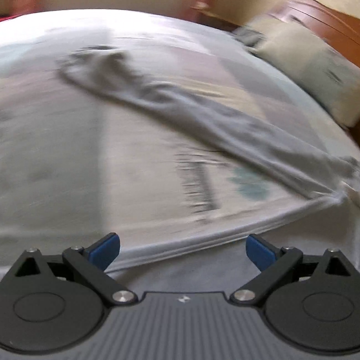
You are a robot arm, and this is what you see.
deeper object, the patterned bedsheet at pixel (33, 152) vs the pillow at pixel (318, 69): the pillow
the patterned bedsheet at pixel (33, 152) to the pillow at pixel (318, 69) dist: 1.063m
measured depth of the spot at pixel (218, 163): 0.293m
